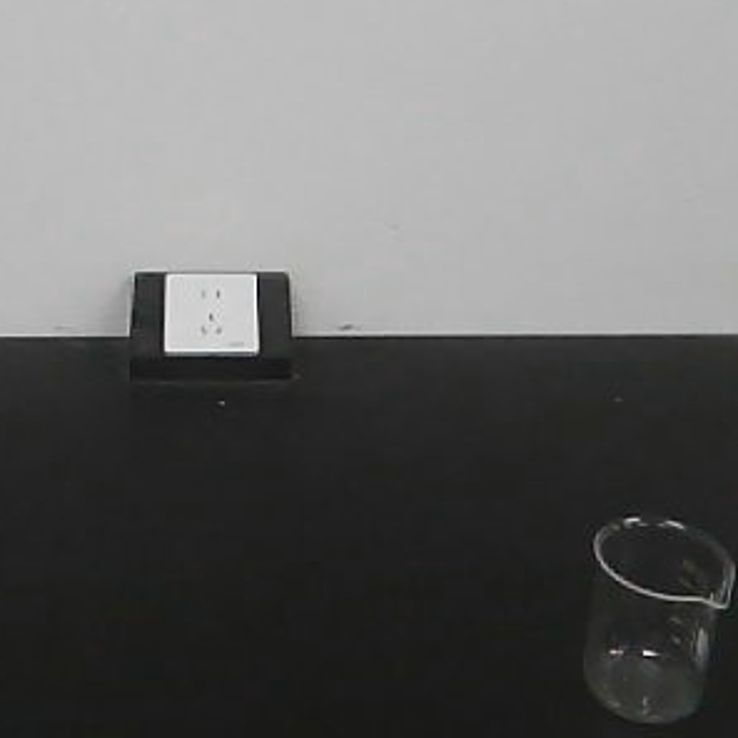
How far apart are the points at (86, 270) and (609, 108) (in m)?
0.490
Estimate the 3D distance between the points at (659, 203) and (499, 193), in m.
0.151
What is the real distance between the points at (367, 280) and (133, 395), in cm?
24.4
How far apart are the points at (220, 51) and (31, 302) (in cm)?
29.4
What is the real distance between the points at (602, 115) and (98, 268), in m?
0.470
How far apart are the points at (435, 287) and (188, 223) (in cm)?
23.7
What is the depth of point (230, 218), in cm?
111.3
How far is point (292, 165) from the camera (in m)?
1.093
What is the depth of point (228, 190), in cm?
110.5
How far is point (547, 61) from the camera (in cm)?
105.9
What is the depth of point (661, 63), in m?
1.067
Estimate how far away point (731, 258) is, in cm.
114.8
